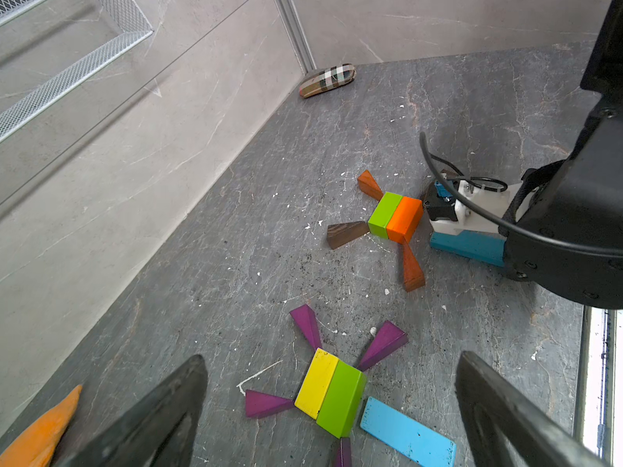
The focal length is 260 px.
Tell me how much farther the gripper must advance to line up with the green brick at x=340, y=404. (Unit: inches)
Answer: About 3.8 in
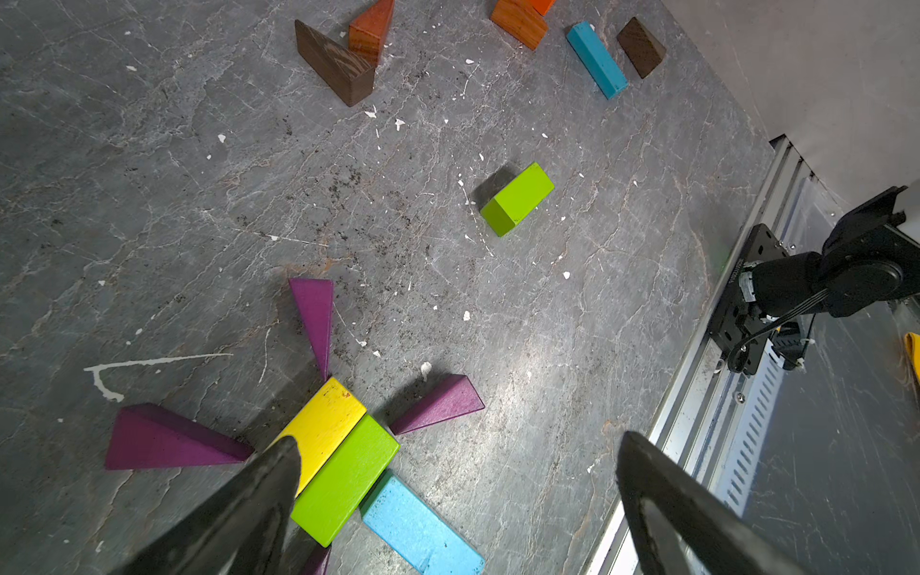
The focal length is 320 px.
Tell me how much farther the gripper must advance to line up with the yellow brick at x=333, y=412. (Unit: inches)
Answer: About 2.9 in
